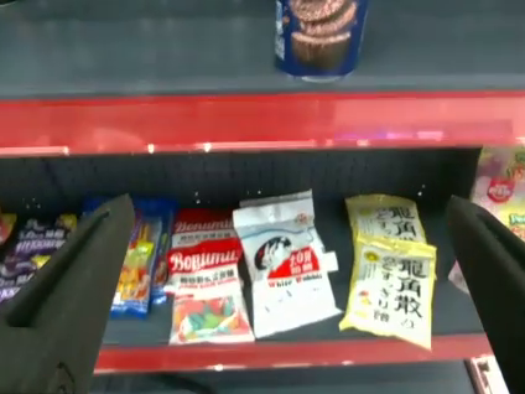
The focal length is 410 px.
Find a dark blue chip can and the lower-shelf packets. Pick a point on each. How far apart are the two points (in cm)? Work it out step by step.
Dark blue chip can: at (320, 31), depth ≈ 28.0 cm
Lower-shelf packets: at (282, 267), depth ≈ 64.4 cm
Difference across the image ≈ 19.8 cm
Depth difference = 64.4 - 28.0 = 36.4 cm
Total distance = √(difference across the image² + depth difference²) = √(19.8² + 36.4²) = 41.4 cm
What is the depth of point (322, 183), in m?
0.760
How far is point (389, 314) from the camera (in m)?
0.609
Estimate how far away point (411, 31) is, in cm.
36.5
